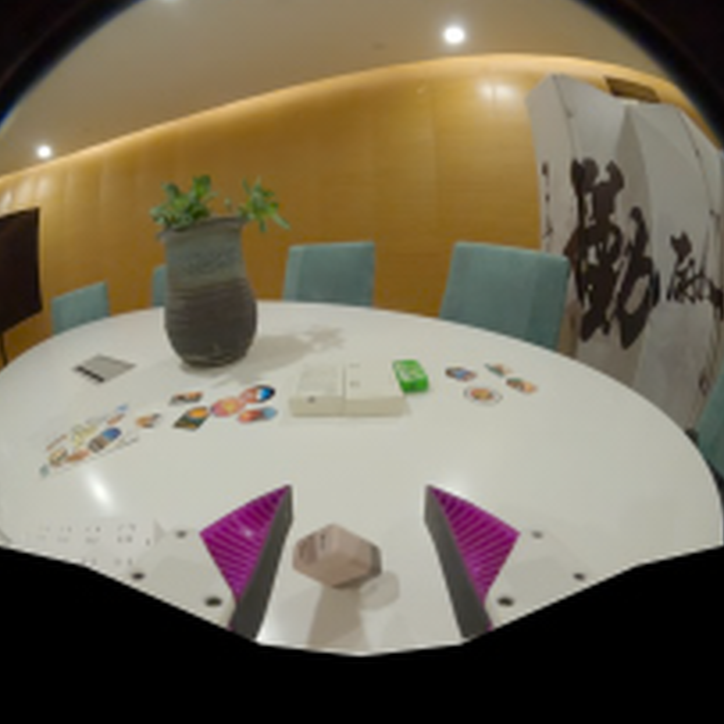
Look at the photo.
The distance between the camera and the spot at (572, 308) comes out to 1049 mm.
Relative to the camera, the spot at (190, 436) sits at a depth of 351 mm.
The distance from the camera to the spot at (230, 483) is 279 mm.
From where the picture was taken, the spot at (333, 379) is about 437 mm away.
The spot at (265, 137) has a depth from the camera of 2293 mm.
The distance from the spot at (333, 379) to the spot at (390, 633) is 336 mm.
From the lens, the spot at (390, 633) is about 141 mm away.
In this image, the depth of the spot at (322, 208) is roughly 2491 mm.
